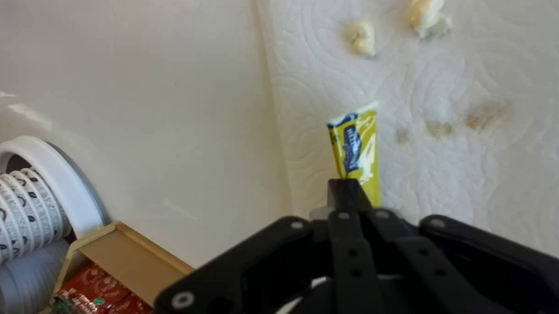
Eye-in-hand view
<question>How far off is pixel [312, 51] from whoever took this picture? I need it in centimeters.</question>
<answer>18.3 centimeters.</answer>
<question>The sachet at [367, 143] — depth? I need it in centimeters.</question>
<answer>16.3 centimeters.</answer>
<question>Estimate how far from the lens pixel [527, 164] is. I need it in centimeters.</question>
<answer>14.5 centimeters.</answer>
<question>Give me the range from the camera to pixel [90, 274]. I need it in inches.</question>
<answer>13.0 inches.</answer>
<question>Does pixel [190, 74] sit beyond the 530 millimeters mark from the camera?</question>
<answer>No.</answer>
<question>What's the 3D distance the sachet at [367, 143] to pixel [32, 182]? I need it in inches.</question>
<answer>15.2 inches.</answer>
